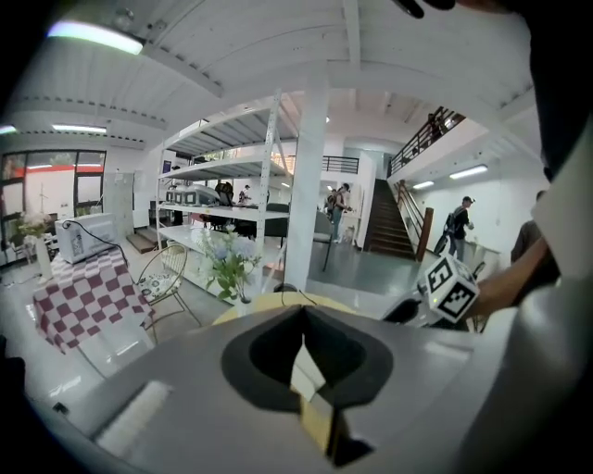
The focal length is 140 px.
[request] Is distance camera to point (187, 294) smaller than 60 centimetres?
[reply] no
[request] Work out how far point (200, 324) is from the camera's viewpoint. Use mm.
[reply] 1025 millimetres
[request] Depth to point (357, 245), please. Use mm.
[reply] 3336 millimetres
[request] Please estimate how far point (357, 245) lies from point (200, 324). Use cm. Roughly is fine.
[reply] 337 centimetres
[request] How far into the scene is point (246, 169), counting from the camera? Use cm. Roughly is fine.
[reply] 123 centimetres
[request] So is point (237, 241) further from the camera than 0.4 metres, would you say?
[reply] no
